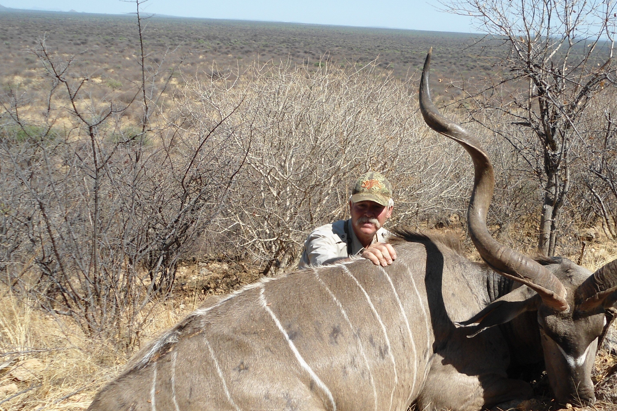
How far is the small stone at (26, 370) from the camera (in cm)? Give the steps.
Edge pixels: (8, 376), (44, 364)
True span ≈ 26.4 cm
Apparent span = √((44 − 8)² + (376 − 364)²) = 38 px
Focal length ≈ 540 px
Depth = focal length × true span / apparent span = 540 × 26.4 / 38 = 375.2 cm
